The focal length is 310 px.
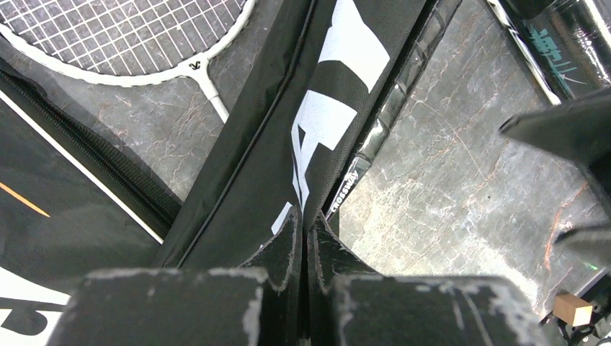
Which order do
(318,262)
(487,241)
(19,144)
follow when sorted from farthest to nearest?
(487,241) > (19,144) > (318,262)

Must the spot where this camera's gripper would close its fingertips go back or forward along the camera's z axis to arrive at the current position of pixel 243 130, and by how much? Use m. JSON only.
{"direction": "forward", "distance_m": 0.074}

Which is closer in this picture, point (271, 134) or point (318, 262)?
point (318, 262)

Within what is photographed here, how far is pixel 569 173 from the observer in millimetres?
348

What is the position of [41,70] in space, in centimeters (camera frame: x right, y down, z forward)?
(-17.8, -6.9, 20.5)

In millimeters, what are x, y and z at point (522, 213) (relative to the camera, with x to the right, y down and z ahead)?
(233, 44, 340)

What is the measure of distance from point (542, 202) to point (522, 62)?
0.510ft

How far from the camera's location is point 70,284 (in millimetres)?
226

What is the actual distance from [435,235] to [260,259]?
27.1 cm

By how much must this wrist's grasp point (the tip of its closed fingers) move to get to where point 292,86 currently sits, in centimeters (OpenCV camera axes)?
(-1.1, -7.8, 6.3)

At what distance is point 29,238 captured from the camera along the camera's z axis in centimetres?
21.1

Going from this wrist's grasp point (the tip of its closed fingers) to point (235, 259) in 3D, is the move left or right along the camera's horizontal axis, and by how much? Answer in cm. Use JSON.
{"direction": "left", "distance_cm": 5.0}

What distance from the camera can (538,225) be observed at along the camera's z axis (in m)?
0.350

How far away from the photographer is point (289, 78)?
215 millimetres

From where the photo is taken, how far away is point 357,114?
0.372 feet

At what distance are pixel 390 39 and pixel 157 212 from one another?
20.4cm

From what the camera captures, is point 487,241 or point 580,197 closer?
point 487,241

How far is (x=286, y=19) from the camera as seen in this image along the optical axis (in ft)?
0.737

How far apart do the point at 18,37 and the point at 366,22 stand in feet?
0.733

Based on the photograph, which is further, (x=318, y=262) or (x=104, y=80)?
(x=104, y=80)

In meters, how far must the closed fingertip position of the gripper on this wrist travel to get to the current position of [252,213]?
0.072

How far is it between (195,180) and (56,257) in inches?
4.33

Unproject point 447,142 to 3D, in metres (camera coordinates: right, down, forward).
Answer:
(0.131, -0.030, 0.298)

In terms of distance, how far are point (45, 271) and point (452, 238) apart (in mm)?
351

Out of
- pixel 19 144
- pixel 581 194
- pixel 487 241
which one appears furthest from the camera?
pixel 581 194

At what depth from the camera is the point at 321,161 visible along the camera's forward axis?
113 millimetres

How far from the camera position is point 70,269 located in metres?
0.223
